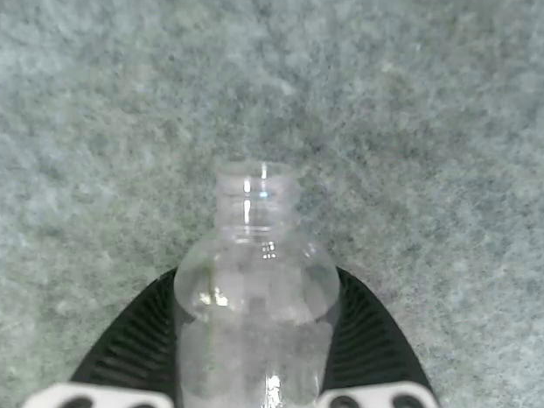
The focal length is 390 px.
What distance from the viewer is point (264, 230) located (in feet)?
0.359

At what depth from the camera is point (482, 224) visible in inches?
4.73

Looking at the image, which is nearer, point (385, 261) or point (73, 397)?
point (73, 397)

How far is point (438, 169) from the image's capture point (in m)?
0.114

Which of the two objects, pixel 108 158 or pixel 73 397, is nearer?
pixel 73 397

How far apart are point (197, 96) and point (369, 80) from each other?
0.151 ft

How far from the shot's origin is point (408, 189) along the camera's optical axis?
11.6 centimetres

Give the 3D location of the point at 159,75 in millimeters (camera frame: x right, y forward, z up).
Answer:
(-29, 103, 33)

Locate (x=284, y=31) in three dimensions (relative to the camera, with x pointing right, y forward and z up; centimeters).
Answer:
(0.3, 10.1, 4.4)

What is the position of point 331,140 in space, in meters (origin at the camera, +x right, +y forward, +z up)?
(0.017, 0.110, 0.018)

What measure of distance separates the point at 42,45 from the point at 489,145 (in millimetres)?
123

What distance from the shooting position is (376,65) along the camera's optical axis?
10.4 centimetres

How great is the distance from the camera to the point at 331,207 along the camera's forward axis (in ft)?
0.381

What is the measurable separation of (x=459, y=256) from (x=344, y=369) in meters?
0.060

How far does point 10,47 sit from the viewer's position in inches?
3.96

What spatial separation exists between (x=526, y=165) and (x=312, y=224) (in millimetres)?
65

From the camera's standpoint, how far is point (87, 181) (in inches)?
4.37

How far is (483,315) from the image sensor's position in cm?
13.1

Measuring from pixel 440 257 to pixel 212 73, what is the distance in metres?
0.088

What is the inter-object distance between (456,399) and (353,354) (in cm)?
7.9
